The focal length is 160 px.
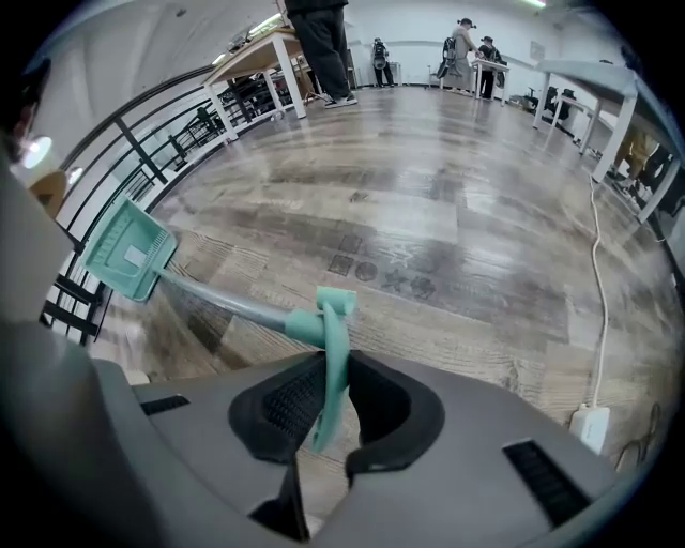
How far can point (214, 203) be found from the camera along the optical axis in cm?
43.7

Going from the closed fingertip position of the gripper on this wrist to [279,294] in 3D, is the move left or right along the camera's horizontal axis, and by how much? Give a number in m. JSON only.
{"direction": "left", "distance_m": 0.079}

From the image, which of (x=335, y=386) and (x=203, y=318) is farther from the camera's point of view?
(x=203, y=318)

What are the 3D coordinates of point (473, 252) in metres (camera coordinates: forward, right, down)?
(0.193, 0.192, -0.025)

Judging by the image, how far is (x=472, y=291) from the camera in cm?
16.9

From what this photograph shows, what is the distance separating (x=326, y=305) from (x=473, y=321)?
176 mm

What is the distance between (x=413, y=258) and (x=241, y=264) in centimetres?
28.3

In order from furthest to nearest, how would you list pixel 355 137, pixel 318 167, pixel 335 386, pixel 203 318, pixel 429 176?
pixel 355 137 > pixel 318 167 > pixel 429 176 > pixel 203 318 > pixel 335 386

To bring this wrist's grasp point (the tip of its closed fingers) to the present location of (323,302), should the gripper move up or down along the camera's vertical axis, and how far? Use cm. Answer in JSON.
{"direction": "up", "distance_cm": 3.1}

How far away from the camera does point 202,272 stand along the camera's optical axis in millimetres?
281

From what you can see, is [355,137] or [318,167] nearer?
[318,167]

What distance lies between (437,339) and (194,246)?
1.780 feet

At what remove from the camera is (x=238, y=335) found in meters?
0.20

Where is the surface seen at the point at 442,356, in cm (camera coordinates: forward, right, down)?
(14.3, 11.0, 9.4)

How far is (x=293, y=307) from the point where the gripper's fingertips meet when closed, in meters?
0.11

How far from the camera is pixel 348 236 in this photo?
0.815 ft

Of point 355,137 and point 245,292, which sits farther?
point 355,137

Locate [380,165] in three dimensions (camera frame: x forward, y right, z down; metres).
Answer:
(0.342, 0.097, -0.249)

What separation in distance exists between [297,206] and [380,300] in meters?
0.25

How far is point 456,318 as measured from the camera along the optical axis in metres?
0.16

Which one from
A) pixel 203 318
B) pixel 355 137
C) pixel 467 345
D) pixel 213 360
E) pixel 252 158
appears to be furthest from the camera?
pixel 252 158

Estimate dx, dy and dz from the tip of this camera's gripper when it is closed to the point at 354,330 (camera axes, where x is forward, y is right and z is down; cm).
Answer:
(7.2, 2.4, 1.7)

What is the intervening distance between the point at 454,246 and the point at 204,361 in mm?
415

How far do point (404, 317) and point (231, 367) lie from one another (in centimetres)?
23.8

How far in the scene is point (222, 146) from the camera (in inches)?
48.70

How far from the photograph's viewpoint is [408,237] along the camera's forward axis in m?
0.23

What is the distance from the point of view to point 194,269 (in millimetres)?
293
